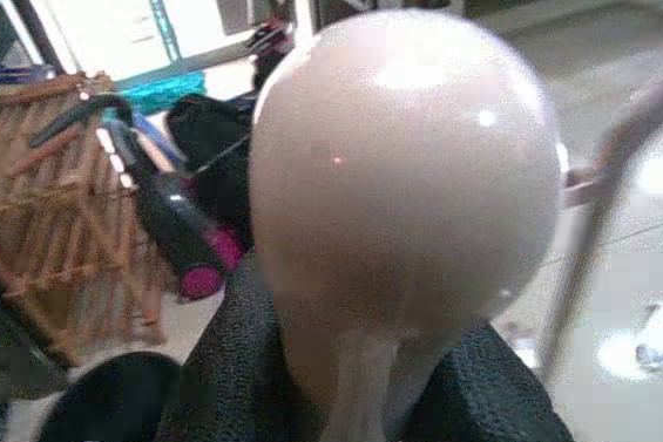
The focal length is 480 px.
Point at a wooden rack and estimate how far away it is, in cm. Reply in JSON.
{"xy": [106, 270], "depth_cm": 89.0}
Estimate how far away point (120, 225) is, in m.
0.963
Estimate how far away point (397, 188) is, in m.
0.051
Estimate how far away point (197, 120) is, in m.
1.067
